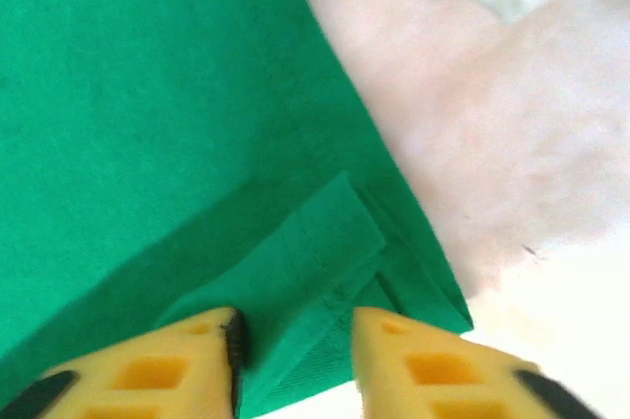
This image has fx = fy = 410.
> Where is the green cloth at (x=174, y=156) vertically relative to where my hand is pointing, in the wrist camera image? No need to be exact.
2 centimetres up
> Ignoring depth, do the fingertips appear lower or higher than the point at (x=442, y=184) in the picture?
Lower
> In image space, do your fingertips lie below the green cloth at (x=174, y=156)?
Yes
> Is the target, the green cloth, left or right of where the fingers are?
Left
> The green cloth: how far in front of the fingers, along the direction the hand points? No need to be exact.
Approximately 5 centimetres
